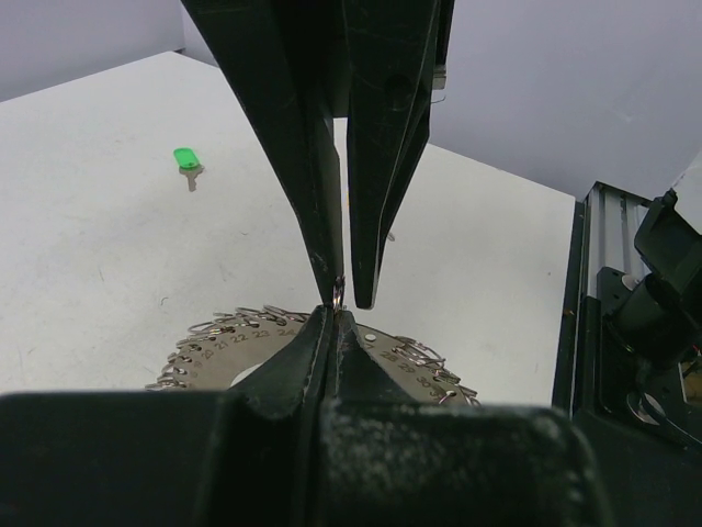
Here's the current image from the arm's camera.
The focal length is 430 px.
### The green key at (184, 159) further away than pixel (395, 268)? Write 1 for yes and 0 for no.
1

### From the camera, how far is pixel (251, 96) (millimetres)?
Maybe 116 mm.

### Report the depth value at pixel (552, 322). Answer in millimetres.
Estimated at 410 mm.

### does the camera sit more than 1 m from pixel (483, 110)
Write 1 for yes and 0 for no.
0

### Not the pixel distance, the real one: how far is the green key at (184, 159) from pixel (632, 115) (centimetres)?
About 56.8 cm.

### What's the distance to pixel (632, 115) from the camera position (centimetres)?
The camera is 55.6 cm from pixel (632, 115).

